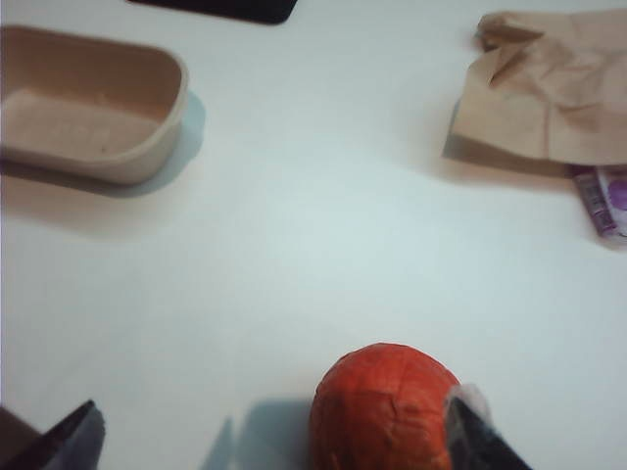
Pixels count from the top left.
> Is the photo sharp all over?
No, it looks soft, and the gripper parts at the bottom edge are blurry.
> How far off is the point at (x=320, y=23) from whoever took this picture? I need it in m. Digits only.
0.411
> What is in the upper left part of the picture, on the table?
It is a tan, open container with rounded corners.
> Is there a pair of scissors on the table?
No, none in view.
